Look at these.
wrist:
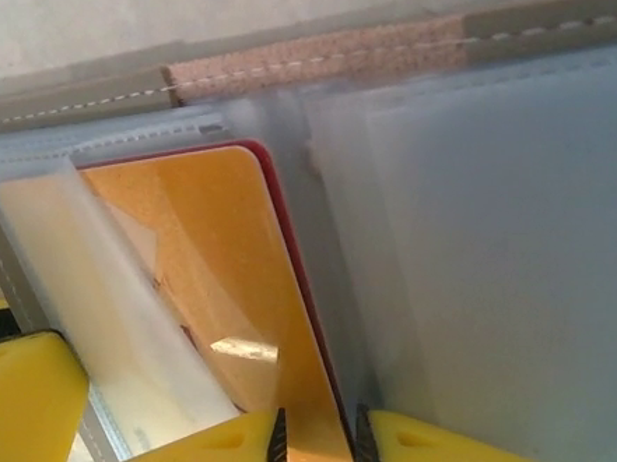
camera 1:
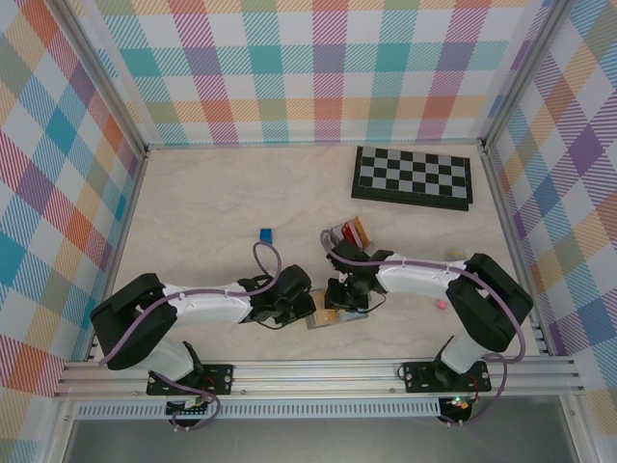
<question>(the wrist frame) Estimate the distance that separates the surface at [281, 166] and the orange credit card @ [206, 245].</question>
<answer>0.7 in</answer>
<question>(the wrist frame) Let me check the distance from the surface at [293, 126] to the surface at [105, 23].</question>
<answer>1.4 in</answer>
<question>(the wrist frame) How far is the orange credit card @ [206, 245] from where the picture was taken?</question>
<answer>3.3 in</answer>
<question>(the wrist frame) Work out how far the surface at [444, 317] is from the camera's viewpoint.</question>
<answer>3.3 in</answer>
